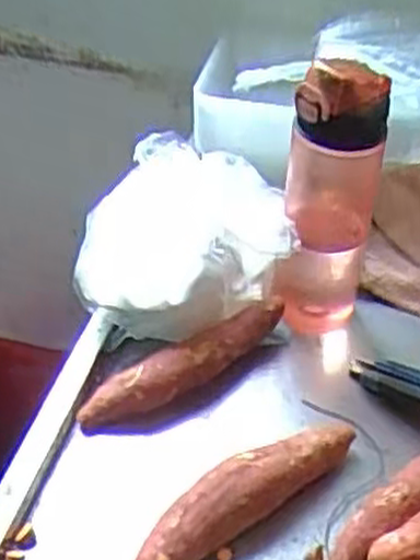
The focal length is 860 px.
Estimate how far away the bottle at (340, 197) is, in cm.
68.2
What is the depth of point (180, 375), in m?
0.641
